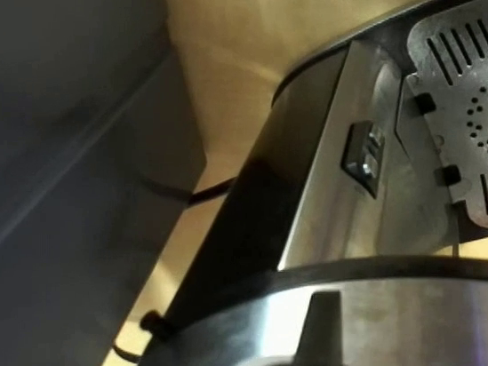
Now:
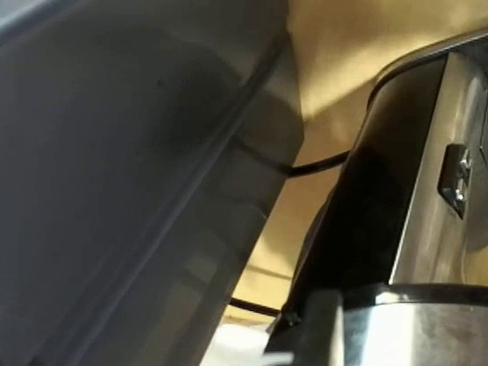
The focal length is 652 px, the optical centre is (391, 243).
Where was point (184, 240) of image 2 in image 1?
[29, 264]
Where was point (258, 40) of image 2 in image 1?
[127, 40]
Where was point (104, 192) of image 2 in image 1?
out of view
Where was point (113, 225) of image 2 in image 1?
out of view
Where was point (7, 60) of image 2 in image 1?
out of view
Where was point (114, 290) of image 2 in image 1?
out of view
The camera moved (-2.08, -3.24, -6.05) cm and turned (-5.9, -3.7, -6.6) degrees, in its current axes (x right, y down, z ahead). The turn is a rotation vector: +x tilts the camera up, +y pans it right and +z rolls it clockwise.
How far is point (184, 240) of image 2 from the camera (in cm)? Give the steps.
Match in image 1: (29, 264)
Lens distortion: small
With the camera's turn undone = (29, 264) rotated by (5.9, 3.7, 6.6) degrees = (84, 159)
Shift in x = 84 - 184 = -100 px
Pixels from centre = 84 - 391 = -307 px
Depth = (focal length * move right - pixels from centre * move ahead) / shift = (652 * (-2.08) - (-307) * (-6.05)) / (-100) = (-1356.16 - 1857.35) / (-100) = -3213.51 / (-100) = 32.1 cm
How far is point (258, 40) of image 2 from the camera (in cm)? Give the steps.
Match in image 1: (127, 40)
Lens distortion: small
With the camera's turn undone = (127, 40) rotated by (5.9, 3.7, 6.6) degrees = (194, -58)
Shift in y = -58 - 40 = -98 px
Pixels from centre = -58 - 243 = -301 px
Depth = (focal length * move down - pixels from centre * move ahead) / shift = (652 * (-3.24) - (-301) * (-6.05)) / (-98) = (-2112.48 - 1821.05) / (-98) = -3933.53 / (-98) = 40.1 cm
